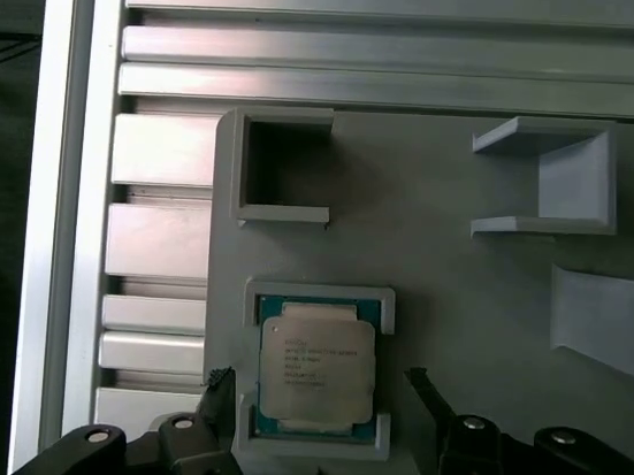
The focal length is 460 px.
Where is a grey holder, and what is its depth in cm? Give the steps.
Location: (572, 152)
Edge pixels: (543, 119), (543, 232)
Size in the image = 232 - 119 = 113 px
Real size: about 3.8 cm
Depth = focal length * real size / size in the image = 460 * 3.8 / 113 = 15.5 cm
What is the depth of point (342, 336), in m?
0.17
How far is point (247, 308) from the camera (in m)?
0.18
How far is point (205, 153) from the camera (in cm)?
19.9
